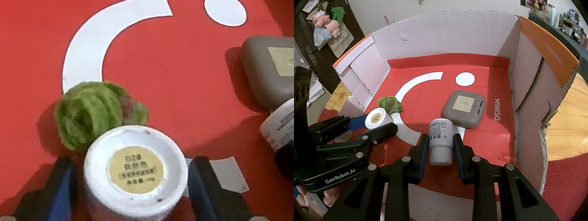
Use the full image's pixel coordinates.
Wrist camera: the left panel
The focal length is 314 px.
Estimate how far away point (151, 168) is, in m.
0.106
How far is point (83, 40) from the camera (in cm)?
17.4
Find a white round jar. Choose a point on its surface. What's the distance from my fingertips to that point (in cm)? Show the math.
Where the fingertips would meet: pixel (131, 166), depth ≈ 13.1 cm
White round jar: pixel (134, 181), depth ≈ 10.2 cm
Ahead = object depth - fingertip depth = 10.2 - 13.1 = -2.9 cm
Right of the fingertips ≈ 0.1 cm
Down from the fingertips ≈ -0.3 cm
Total distance = sqrt(ahead^2 + right^2 + down^2) = sqrt((-2.9)^2 + 0.1^2 + (-0.3)^2) = 2.9 cm
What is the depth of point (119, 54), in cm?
17.4
